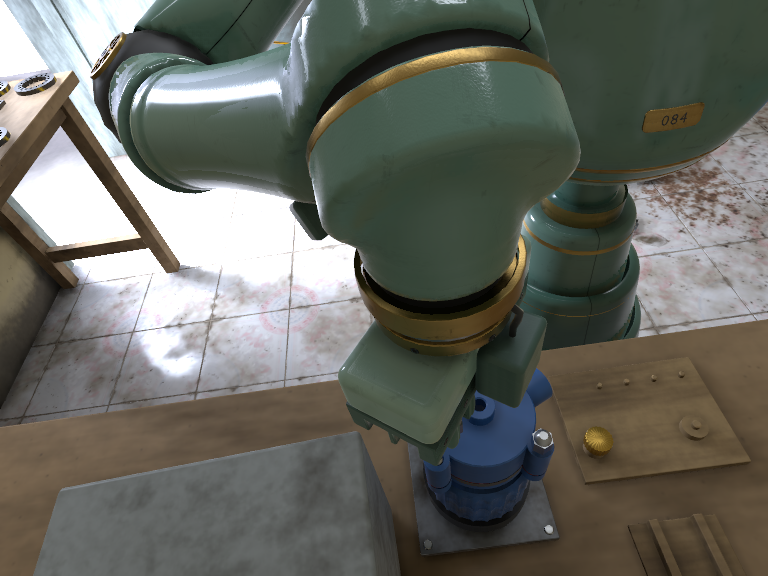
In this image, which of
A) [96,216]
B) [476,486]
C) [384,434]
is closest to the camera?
[476,486]

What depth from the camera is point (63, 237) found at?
7.182 feet

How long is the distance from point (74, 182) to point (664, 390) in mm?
2879

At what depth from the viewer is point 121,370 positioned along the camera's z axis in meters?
1.64

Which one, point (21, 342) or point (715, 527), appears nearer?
point (715, 527)

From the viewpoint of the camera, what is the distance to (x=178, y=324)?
1742 millimetres

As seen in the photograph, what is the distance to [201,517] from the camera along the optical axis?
30.5 cm

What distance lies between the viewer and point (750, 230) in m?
1.68

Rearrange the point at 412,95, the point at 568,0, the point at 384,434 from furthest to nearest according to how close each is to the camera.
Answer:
the point at 384,434 → the point at 568,0 → the point at 412,95

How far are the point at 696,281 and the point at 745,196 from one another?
1.722 feet

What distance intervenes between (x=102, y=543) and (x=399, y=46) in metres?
0.35

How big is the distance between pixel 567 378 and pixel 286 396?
0.33 m

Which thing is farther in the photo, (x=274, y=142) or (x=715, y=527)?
(x=715, y=527)

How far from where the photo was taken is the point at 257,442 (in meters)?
0.54

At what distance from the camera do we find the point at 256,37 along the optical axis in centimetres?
34.3

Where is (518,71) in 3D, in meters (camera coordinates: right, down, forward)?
(0.032, -0.051, 0.109)

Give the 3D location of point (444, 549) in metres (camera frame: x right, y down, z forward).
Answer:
(0.057, 0.245, 0.436)

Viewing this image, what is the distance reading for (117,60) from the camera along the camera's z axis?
309 millimetres

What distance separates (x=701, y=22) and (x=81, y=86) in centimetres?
272.2

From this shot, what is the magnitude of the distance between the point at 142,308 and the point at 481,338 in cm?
191.0

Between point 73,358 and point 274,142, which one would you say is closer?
point 274,142

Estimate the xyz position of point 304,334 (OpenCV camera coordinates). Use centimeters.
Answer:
(-28.0, 16.4, 163.6)

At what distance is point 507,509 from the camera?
0.42 m
